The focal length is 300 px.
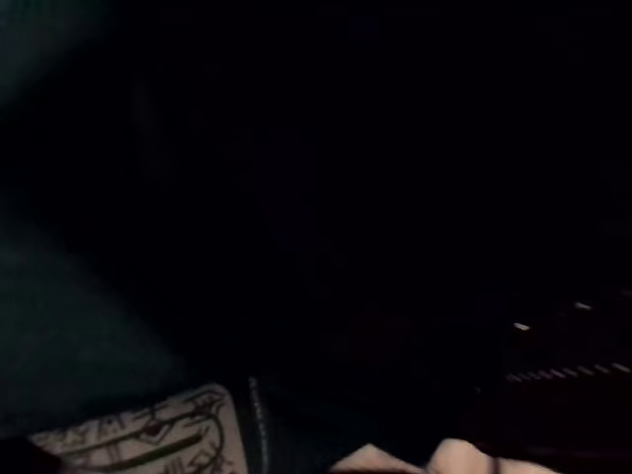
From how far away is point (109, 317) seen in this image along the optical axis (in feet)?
0.200

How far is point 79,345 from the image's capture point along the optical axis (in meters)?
0.058

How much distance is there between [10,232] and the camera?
0.075 m

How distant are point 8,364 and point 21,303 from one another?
1.4 centimetres

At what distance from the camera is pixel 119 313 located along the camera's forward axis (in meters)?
0.062

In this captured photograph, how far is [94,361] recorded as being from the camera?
2.26 inches

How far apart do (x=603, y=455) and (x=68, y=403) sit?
0.314 ft

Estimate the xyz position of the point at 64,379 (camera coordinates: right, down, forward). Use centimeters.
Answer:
(-4.8, 2.5, 5.5)

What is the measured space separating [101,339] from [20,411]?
0.016m

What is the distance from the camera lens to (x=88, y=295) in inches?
2.64

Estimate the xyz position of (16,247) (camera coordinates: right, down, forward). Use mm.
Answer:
(-78, 0, 75)

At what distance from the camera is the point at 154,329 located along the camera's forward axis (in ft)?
0.205

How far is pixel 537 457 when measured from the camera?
0.050 meters

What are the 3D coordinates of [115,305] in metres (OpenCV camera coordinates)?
(-0.043, 0.012, 0.062)

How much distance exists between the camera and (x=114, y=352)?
0.059 metres

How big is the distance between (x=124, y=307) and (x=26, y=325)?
2.2cm

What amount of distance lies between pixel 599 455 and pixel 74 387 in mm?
93
